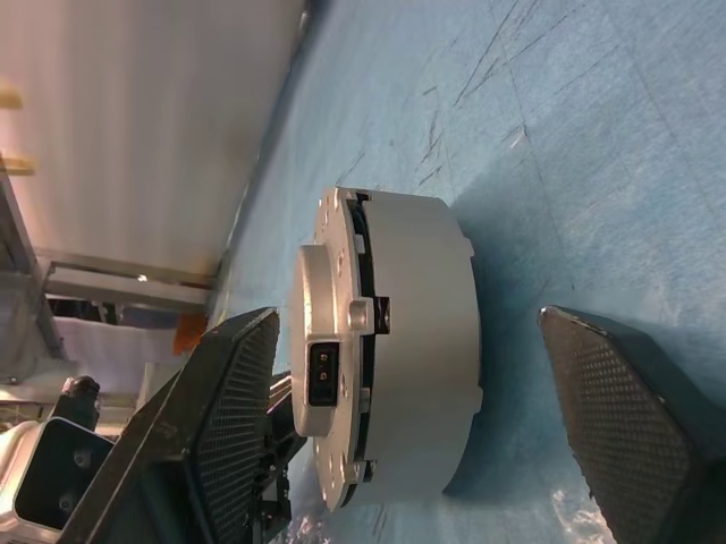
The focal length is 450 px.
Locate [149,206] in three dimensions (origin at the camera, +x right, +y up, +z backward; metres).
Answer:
(-0.392, 0.129, -0.840)

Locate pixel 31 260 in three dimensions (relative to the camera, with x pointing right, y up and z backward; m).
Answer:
(-0.659, 0.031, -0.897)

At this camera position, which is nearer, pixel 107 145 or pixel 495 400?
pixel 495 400

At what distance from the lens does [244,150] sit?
0.73m

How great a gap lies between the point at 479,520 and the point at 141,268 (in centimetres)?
103.3

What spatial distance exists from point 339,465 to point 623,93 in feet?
0.37

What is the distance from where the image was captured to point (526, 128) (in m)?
0.13

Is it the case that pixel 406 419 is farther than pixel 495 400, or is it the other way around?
pixel 495 400

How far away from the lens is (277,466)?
190 mm

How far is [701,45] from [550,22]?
0.05 metres

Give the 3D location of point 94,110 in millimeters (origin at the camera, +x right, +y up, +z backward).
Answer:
(-394, 248, -666)

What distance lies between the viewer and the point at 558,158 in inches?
4.64

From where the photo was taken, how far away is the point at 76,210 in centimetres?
84.4

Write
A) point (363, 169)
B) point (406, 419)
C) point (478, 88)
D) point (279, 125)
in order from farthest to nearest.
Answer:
point (279, 125), point (363, 169), point (478, 88), point (406, 419)

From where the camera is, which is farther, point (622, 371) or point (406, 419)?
point (406, 419)

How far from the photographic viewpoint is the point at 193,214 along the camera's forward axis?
0.86 m

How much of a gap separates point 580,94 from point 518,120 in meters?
0.02

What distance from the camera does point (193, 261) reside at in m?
0.98

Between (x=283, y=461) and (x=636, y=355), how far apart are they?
6.18 inches

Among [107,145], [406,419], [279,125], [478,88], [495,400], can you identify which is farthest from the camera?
[107,145]

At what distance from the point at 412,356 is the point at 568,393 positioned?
0.03m

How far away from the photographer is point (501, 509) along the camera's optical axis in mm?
113

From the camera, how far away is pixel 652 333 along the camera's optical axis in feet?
0.28
